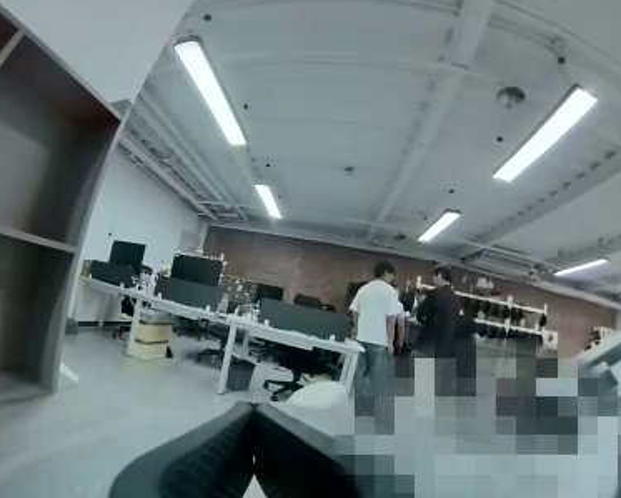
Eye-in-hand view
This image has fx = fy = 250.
Distance from camera to the spot at 142,342: does it exceed 3 ft? (Y/N)
Answer:
Y
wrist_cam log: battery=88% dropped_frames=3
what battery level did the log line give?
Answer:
88%
How far away from the viewer does the spot at 167,199 sit (feet)?
Answer:
13.8 ft
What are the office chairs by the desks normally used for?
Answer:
Sitting on while working at a desk.
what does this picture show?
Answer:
A wide, tilted view of an office with desks and a few people standing around, seen past a dark gripper at the bottom.
Compare the depth of the spot at 107,215 and the spot at 95,370; which is closer to the camera?
Answer:
the spot at 95,370
If I'm looking through this camera, how far away is the person at 378,335 (feet)?
Answer:
8.3 ft
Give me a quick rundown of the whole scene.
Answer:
It's an open office with a white ceiling, long strip lights and a brick-coloured back wall. White desks with dark dividers, monitors and office chairs run along the left and middle, and a few people stand together to the right of them. A grey shelf unit is at the left edge, dark gripper jaws are at the bottom, and the lower right is pixelated.
